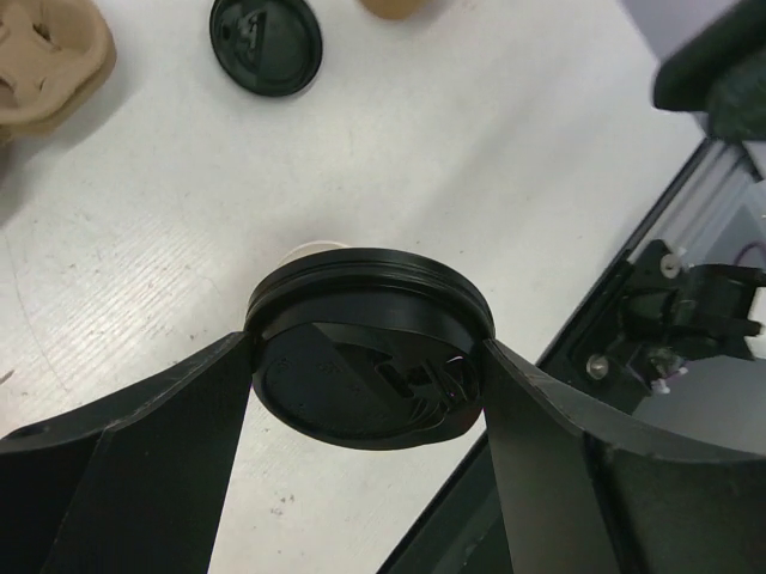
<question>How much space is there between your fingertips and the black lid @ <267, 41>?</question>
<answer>Looks like 33.8 cm.</answer>
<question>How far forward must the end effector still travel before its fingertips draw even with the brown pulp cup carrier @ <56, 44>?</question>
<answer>Approximately 25.6 cm.</answer>
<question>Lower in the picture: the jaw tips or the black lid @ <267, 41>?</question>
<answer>The jaw tips are lower in the picture.</answer>
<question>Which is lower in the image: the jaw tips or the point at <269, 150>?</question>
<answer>The jaw tips are lower in the image.</answer>
